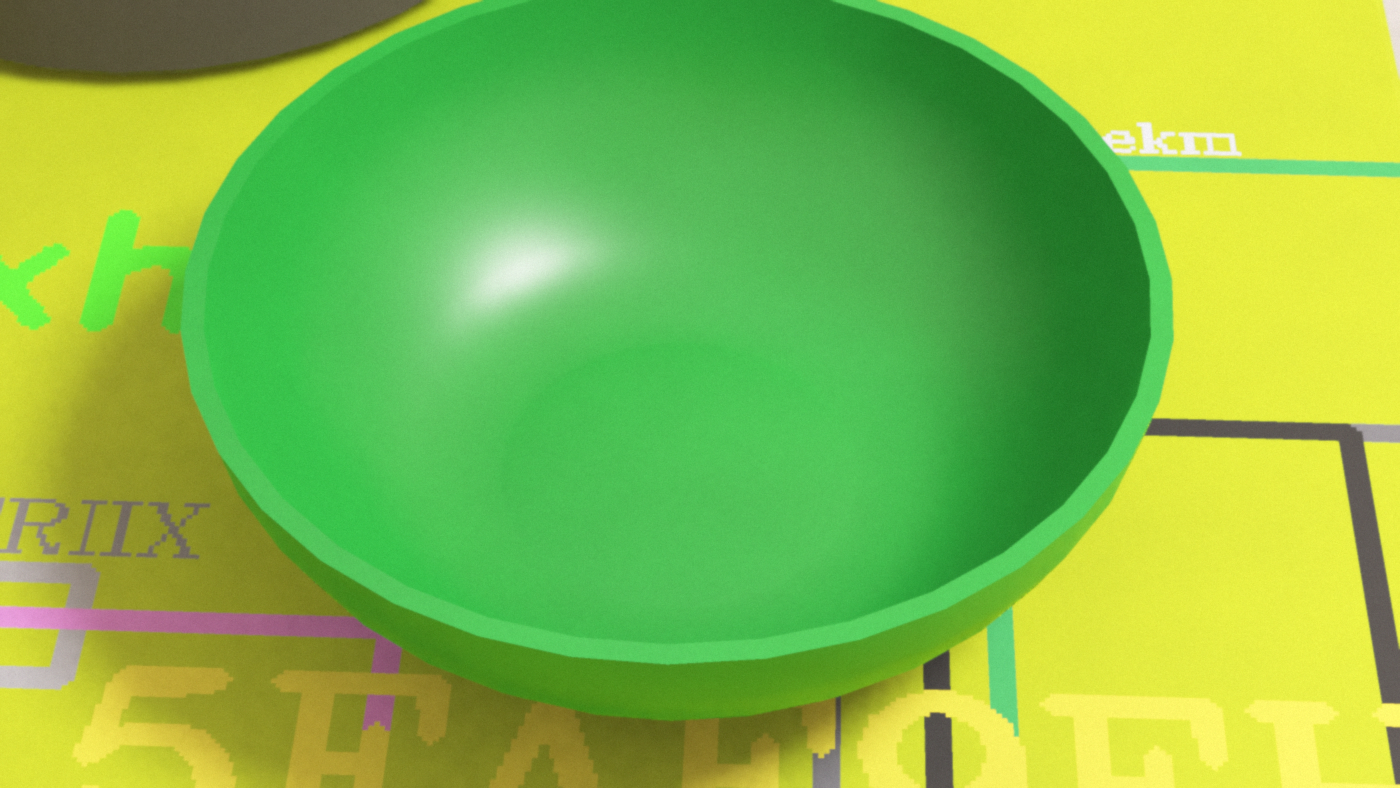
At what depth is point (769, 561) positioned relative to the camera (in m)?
0.387

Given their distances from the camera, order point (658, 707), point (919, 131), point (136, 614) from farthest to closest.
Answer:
point (919, 131), point (136, 614), point (658, 707)

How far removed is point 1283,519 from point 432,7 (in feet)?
0.573

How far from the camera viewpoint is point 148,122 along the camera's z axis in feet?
1.502

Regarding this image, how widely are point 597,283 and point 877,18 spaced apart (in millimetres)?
58

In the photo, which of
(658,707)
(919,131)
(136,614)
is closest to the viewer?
(658,707)

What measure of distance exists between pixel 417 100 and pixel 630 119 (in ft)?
0.111

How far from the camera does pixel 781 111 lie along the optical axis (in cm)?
42.2

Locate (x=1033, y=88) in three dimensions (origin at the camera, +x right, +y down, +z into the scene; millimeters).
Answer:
(48, -44, 398)

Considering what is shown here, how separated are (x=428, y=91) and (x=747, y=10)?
0.049 m

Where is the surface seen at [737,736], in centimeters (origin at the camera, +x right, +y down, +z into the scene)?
(0.5, 4.6, 37.1)

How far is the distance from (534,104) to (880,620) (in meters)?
0.123

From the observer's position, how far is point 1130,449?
34.9cm

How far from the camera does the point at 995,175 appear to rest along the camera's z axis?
40.7 centimetres

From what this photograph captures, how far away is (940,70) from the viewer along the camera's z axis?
0.408 m

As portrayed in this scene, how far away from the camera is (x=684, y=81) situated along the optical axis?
1.387ft

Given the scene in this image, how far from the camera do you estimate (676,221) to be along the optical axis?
0.425 m

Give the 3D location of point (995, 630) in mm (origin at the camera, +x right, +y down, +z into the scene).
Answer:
(41, 33, 384)

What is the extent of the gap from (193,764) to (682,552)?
7.3 cm

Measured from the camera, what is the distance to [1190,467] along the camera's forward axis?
15.93 inches

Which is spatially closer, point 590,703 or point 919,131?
point 590,703

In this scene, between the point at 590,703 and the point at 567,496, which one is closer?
the point at 590,703

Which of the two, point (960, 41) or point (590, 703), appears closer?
point (590, 703)
